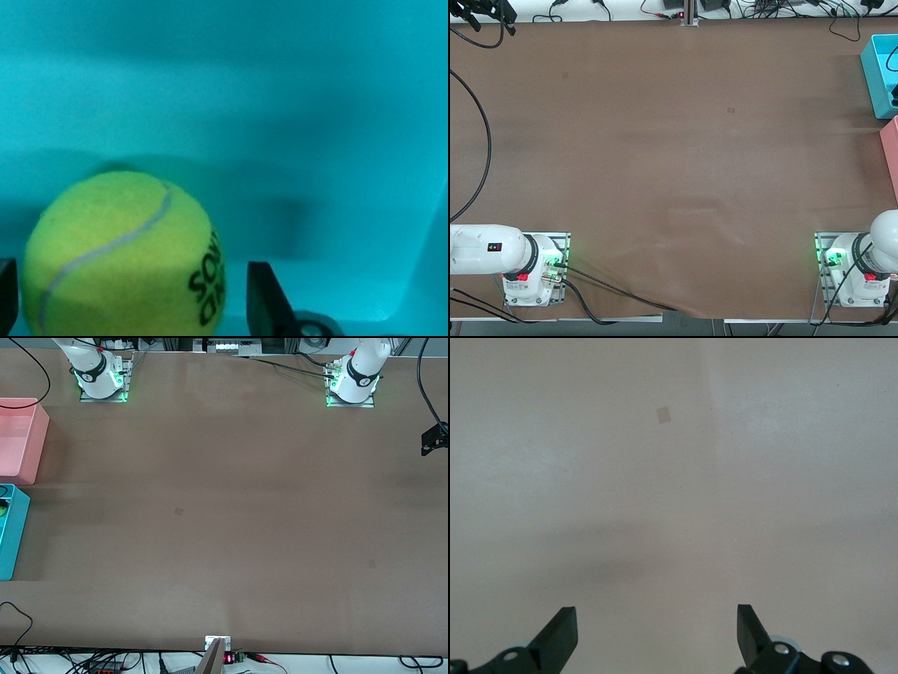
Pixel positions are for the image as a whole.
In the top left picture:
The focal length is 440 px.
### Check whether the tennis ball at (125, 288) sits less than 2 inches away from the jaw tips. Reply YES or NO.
YES

